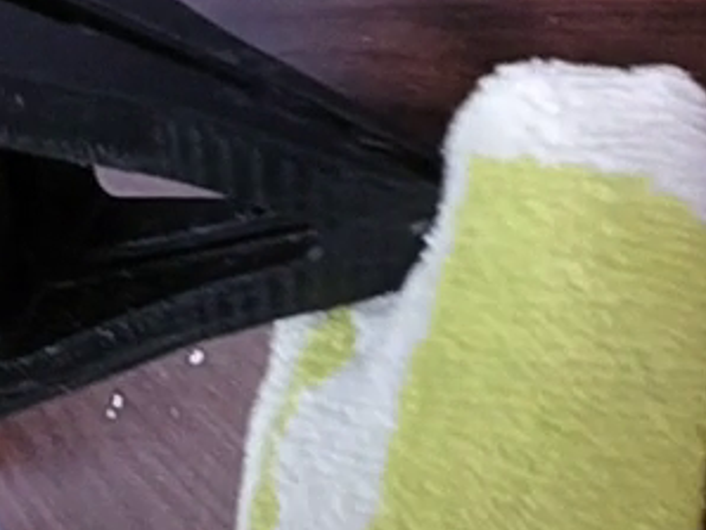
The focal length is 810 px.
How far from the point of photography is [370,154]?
95 millimetres

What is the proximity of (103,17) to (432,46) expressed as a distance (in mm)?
55

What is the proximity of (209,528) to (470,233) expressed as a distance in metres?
0.132

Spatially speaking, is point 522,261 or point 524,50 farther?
point 524,50

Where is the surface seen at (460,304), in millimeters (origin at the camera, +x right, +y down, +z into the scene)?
(12, 4, 87)

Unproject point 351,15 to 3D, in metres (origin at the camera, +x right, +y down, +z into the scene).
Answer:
(-0.001, -0.045, 0.142)

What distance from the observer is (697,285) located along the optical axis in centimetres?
7.8

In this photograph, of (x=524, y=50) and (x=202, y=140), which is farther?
(x=524, y=50)

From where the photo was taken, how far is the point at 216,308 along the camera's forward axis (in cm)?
10.5

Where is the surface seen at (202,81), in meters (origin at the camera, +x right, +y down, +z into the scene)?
(-0.018, -0.021, 0.091)

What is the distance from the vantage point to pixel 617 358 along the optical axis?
7.8 cm

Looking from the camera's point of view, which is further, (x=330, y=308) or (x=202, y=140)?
(x=330, y=308)

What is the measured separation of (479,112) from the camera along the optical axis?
0.294 feet

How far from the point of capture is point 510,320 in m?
0.083

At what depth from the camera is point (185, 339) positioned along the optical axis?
4.22 inches

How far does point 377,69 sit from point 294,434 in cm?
6.6

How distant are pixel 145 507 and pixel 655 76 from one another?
0.613 ft

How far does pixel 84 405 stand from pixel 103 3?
0.587ft

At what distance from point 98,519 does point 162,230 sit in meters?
0.166

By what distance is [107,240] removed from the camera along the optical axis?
119mm

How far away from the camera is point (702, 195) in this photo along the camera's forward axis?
3.12 inches
